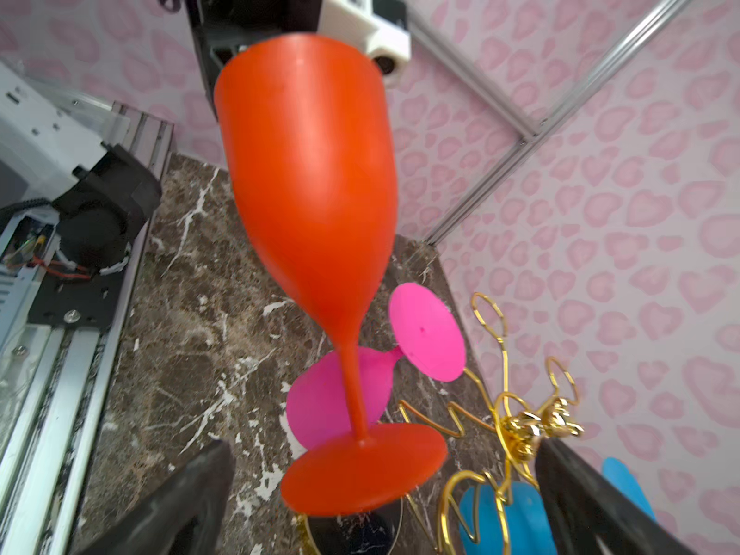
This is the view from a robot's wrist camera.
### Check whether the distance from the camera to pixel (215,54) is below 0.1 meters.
nope

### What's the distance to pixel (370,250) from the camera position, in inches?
5.3

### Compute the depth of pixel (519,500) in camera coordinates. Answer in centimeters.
31.1

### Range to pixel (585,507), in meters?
0.072

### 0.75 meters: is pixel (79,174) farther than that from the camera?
nope

